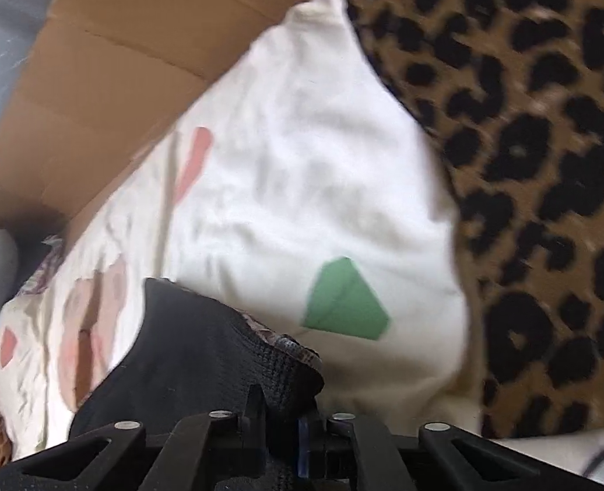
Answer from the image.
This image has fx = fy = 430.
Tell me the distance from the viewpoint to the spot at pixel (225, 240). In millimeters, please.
Around 309 mm.
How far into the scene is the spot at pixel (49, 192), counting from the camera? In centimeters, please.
Around 72.0 cm.
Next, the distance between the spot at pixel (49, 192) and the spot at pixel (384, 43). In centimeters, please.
Around 75.4 cm.
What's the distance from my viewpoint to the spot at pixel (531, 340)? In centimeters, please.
Around 13.0 cm.
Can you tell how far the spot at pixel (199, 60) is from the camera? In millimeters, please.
Around 447 mm.
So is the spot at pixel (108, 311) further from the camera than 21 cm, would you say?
Yes.
